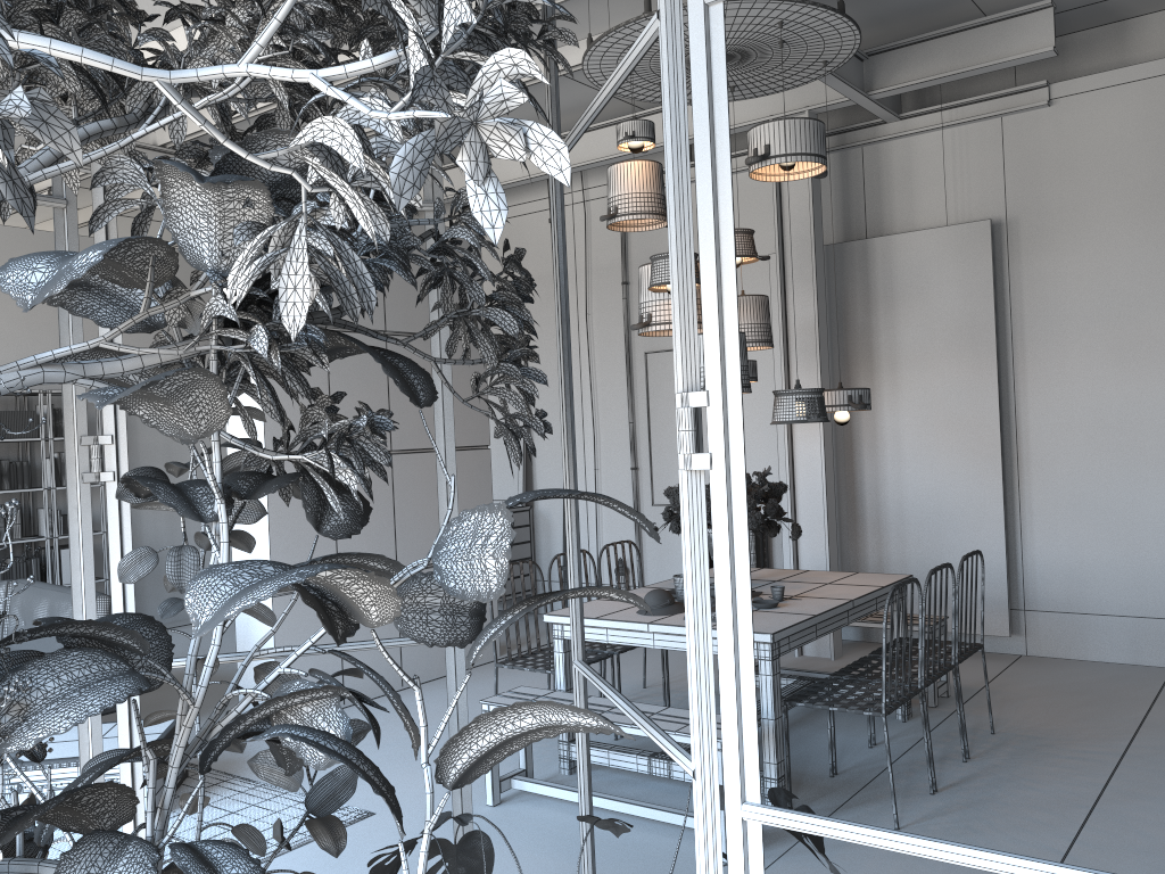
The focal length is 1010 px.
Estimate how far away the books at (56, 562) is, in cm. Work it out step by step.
Endpoints: (56, 543), (57, 584)
Physical span ≈ 36.0 cm
Apparent span = sqrt((57 - 56)^2 + (584 - 543)^2) = 41 px
Distance = focal length * physical span / apparent span = 1010 * 36.0 / 41 = 886.8 cm
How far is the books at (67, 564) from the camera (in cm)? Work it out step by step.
Endpoints: (68, 548), (68, 585)
Physical span ≈ 32.4 cm
Apparent span = 585 - 548 = 37 px
Distance = focal length * physical span / apparent span = 1010 * 32.4 / 37 = 884.4 cm
